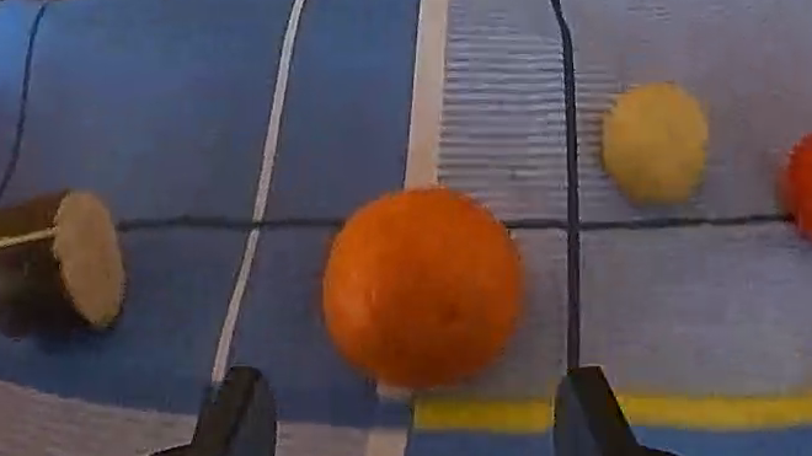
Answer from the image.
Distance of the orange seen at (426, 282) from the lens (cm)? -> Roughly 13.3 cm
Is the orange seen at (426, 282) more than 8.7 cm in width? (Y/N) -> N
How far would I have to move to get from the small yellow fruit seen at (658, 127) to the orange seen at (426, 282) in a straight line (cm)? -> Roughly 6.7 cm
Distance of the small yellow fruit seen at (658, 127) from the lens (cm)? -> Roughly 16.3 cm
